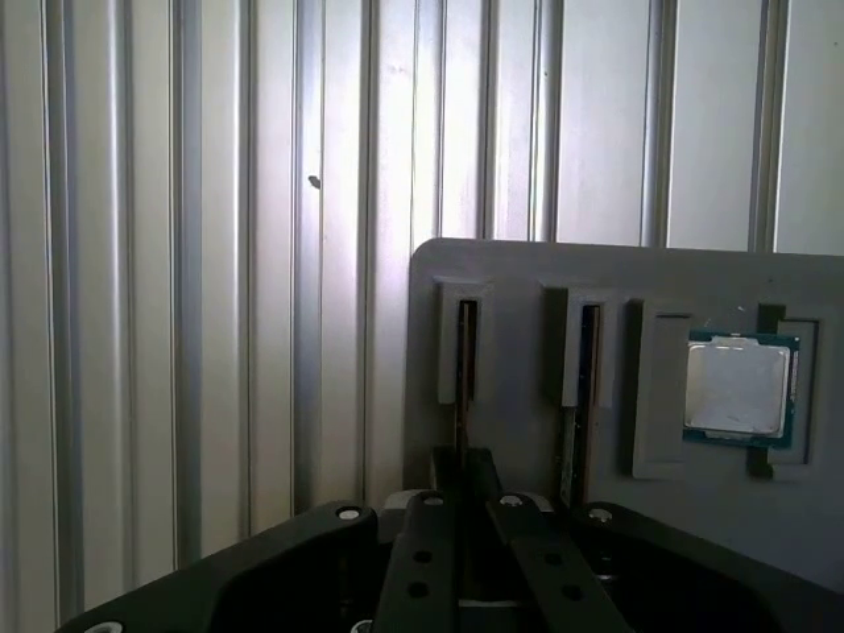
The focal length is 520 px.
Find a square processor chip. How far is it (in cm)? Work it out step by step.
Pixel: (743, 375)
Edges: (737, 445), (744, 336)
Size in the image = √((744 - 737)² + (445 - 336)²) = 109 px
True size ≈ 3.6 cm
Depth = focal length · true size / size in the image = 520 · 3.6 / 109 = 17.2 cm
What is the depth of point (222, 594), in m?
0.080
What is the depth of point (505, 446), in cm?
17.2
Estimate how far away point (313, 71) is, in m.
0.170
